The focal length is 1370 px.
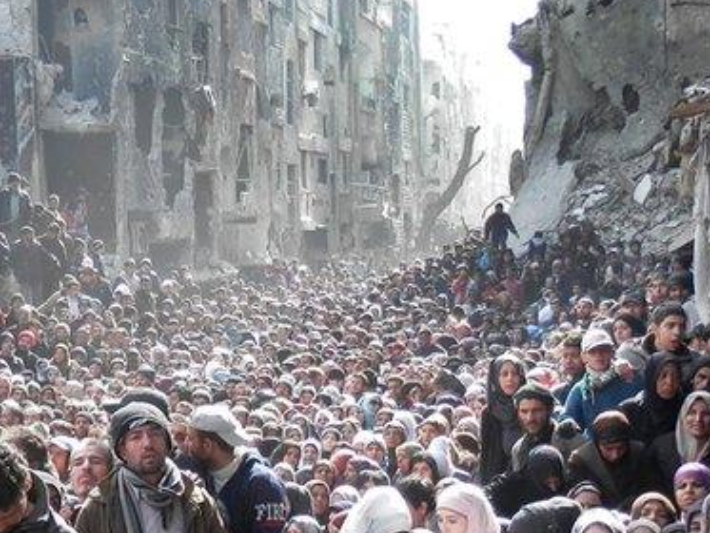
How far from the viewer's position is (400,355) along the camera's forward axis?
19.2 meters

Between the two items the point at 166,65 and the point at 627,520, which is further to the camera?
the point at 166,65

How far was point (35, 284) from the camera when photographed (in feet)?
80.3

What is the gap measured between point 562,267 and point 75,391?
12.3 m

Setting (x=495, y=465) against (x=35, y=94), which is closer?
(x=495, y=465)

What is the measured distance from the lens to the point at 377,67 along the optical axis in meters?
68.0

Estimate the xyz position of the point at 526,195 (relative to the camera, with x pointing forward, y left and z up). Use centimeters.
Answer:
(3572, -442, 183)

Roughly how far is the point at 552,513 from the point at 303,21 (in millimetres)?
48651

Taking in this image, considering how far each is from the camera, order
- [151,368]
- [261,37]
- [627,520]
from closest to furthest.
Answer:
[627,520]
[151,368]
[261,37]

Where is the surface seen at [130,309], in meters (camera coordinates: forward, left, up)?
(23.80, 3.94, -0.75)

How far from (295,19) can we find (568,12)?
1987 centimetres

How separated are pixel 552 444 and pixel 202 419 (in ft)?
10.3

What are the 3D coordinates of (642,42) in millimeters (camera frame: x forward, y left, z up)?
(32738, -6732, 5235)

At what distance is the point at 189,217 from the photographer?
1519 inches

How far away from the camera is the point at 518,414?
9.29 m

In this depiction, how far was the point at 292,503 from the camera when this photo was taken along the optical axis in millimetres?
8757

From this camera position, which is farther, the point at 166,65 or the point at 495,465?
the point at 166,65

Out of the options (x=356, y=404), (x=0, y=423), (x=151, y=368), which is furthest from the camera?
(x=151, y=368)

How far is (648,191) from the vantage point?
28695 mm

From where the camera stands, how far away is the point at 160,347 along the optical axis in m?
20.3

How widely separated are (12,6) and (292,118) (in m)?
21.4

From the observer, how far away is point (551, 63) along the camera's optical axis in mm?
36327

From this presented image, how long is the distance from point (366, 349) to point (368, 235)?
154ft
